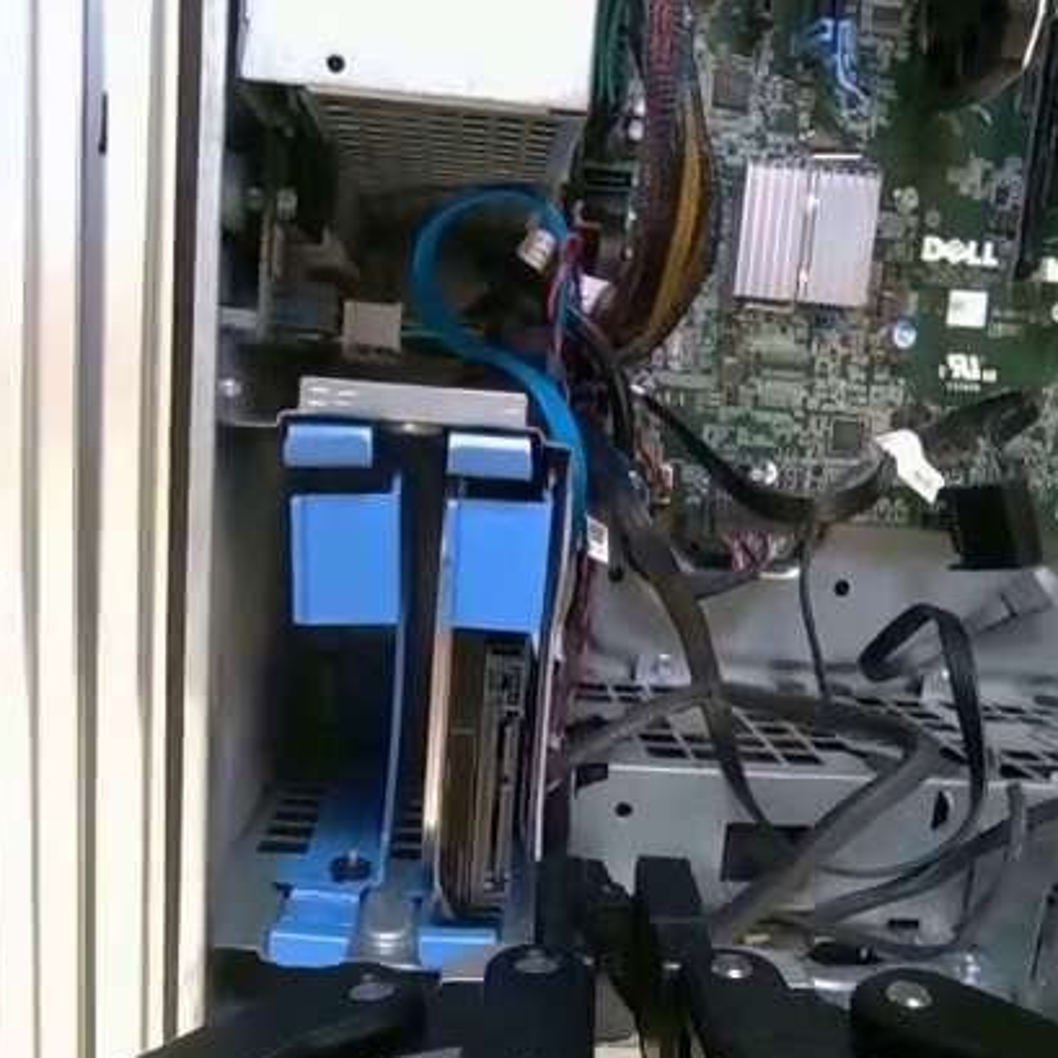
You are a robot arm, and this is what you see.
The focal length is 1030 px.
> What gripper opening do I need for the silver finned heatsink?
43 mm
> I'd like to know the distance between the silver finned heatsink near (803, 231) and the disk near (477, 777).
208 mm
